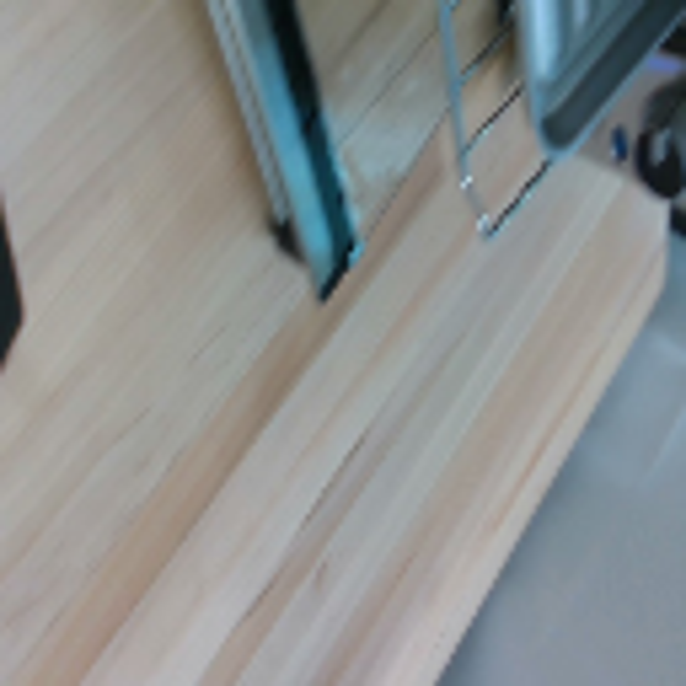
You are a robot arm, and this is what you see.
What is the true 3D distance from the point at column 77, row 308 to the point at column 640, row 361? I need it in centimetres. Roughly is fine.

The distance is about 70 centimetres.

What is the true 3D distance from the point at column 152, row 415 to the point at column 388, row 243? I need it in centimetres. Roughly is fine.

The distance is about 16 centimetres.

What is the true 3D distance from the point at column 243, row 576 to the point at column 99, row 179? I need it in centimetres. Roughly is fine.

The distance is about 21 centimetres.

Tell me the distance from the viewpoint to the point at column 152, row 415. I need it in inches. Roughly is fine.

13 inches.

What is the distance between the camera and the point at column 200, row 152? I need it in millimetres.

It's 297 millimetres away.

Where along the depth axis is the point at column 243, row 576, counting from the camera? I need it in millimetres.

It's 404 millimetres away.

